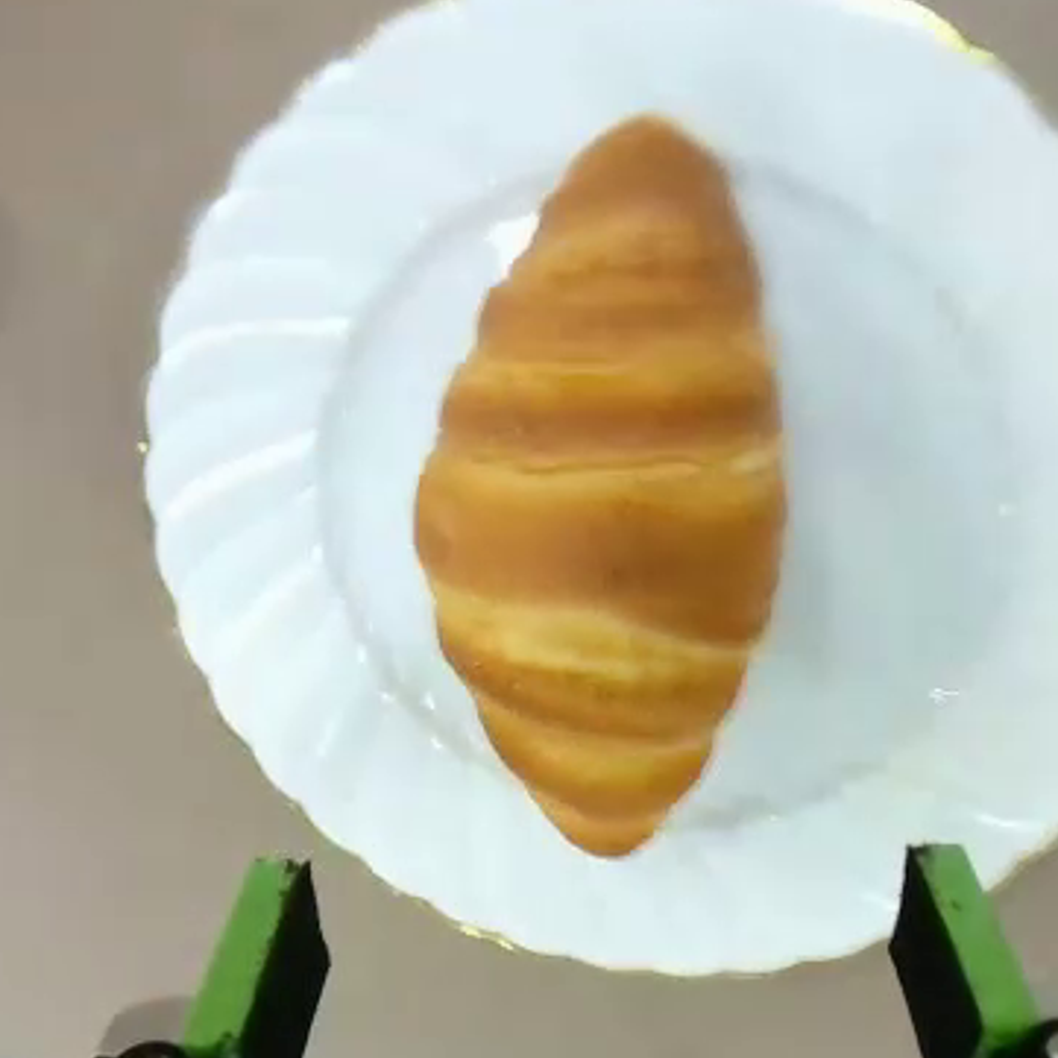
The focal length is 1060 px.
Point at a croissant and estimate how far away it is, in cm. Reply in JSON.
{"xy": [602, 479], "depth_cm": 16.9}
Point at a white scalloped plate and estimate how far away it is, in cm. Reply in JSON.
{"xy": [1030, 455], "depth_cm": 19.1}
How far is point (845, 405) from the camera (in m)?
0.20
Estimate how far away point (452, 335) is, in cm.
20.4
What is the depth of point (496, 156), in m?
0.19
